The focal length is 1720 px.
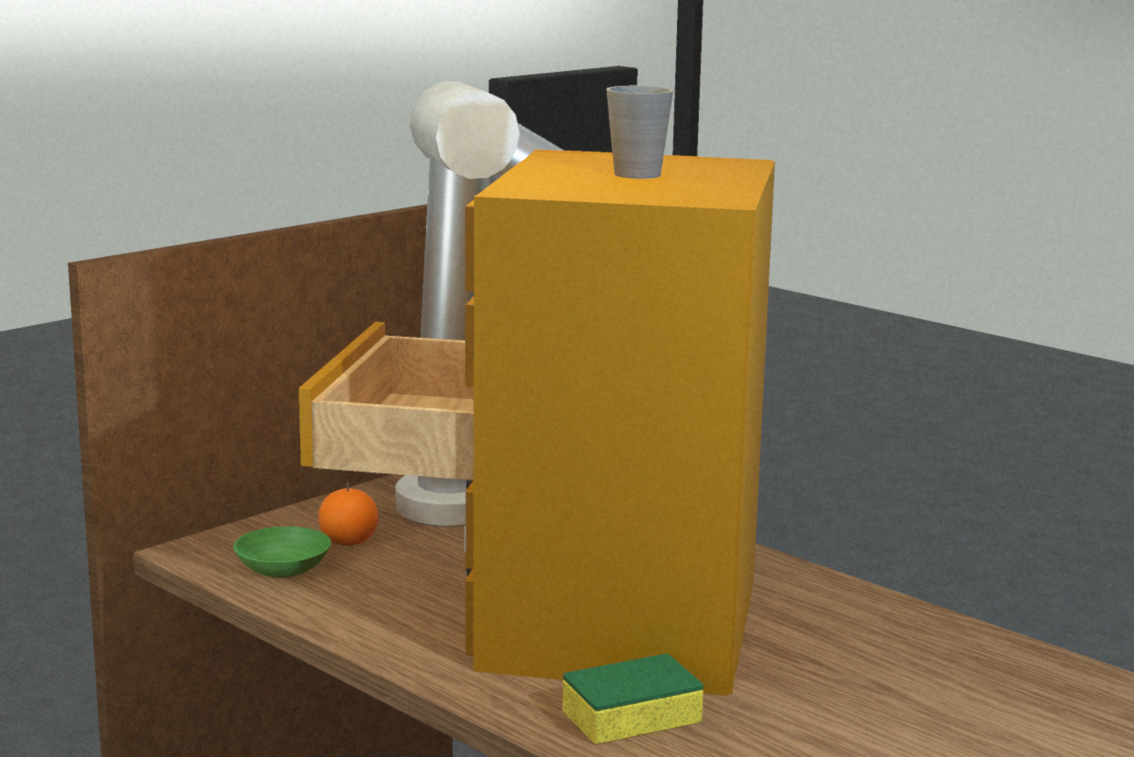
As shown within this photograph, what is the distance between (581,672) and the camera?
1.64 meters

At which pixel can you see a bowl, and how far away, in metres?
[282, 550], 2.005 metres

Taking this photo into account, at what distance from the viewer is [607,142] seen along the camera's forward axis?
4307mm

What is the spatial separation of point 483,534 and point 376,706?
0.85 meters

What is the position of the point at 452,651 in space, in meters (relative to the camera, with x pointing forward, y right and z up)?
(1.773, -0.118, -0.282)

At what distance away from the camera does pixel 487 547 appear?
5.543ft

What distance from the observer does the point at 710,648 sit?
1677 mm

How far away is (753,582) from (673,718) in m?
0.37

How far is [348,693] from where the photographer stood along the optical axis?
2412 millimetres

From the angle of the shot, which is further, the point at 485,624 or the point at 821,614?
the point at 821,614

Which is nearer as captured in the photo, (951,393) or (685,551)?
(685,551)

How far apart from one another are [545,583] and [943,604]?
2.58 metres

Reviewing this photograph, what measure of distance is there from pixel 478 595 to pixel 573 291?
0.33 metres

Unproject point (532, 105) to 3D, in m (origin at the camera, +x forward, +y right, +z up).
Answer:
(4.089, -0.083, 0.648)

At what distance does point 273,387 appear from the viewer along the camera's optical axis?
220.1 centimetres

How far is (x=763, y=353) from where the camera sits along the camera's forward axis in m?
1.84

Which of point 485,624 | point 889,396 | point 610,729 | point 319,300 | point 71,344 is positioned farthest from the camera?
point 71,344

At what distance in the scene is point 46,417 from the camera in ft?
17.52
